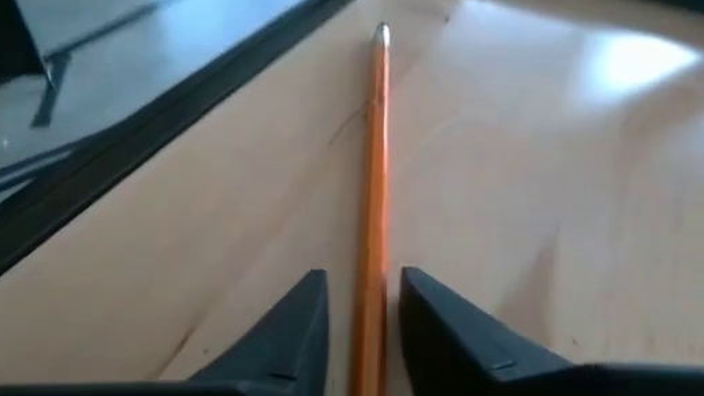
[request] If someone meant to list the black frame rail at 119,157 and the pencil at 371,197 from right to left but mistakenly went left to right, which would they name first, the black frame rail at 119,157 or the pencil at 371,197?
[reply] the black frame rail
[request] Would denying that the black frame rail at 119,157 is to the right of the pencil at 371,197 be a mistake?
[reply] no
